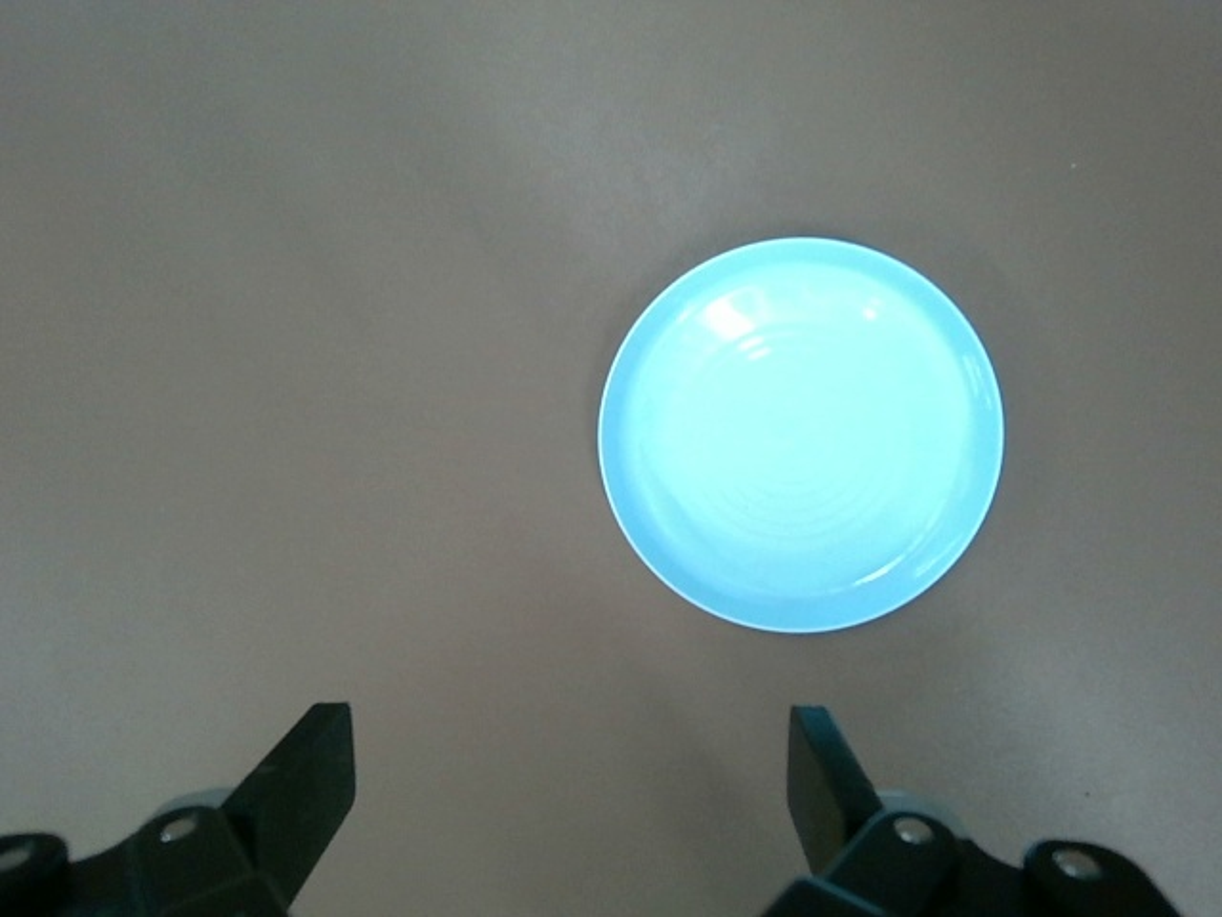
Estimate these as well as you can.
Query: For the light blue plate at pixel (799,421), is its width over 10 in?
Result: No.
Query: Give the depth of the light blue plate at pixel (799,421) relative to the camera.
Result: 360 mm.
